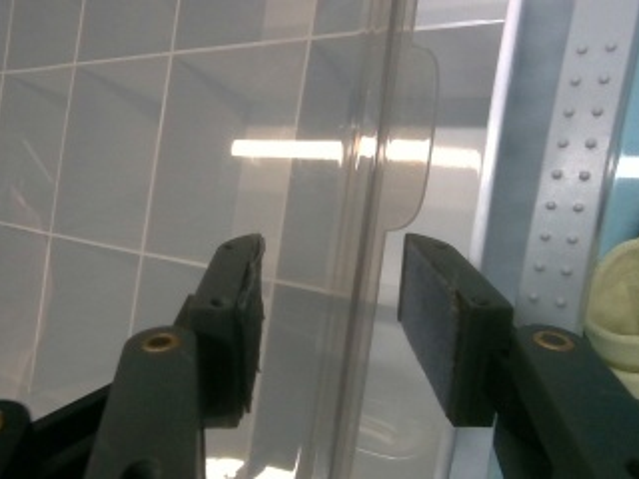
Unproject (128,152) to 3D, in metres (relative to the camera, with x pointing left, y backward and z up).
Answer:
(0.094, -0.207, 0.043)

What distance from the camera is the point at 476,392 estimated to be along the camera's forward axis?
0.235ft

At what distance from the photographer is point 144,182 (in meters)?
0.202

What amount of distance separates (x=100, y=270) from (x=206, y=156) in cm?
8.5

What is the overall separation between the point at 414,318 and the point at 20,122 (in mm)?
264

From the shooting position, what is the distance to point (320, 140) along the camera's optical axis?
16.6cm

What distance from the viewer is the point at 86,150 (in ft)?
0.722

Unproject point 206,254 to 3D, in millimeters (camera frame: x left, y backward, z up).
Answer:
(50, -188, -7)

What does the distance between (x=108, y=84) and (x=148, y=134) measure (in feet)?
0.134

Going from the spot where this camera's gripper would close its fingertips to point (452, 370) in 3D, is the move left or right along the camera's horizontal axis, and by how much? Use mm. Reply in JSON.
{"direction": "right", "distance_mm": 20}

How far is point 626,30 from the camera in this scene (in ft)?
0.262

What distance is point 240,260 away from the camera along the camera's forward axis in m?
0.085

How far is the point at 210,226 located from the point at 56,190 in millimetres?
108

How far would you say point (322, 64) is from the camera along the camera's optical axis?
0.166 m

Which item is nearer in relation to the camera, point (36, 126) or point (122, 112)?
point (122, 112)

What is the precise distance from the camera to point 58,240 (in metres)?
0.228

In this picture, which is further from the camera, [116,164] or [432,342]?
[116,164]

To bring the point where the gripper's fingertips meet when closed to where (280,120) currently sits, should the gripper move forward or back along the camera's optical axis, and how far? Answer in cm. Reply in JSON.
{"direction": "forward", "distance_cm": 6.2}

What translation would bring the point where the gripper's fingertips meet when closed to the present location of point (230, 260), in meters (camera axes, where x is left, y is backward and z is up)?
(0.019, 0.028, 0.002)

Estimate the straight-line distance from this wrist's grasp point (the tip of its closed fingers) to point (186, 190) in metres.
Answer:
0.105

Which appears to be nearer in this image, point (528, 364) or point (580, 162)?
point (528, 364)

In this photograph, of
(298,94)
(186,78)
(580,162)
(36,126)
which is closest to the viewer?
(580,162)

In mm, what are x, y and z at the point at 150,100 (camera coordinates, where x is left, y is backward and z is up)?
(81, -203, 67)

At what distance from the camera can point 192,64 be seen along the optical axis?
0.194 meters

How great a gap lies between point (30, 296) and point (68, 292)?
0.102 feet

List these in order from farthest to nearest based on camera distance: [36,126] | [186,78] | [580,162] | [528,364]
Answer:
1. [36,126]
2. [186,78]
3. [580,162]
4. [528,364]

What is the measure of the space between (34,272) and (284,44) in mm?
186
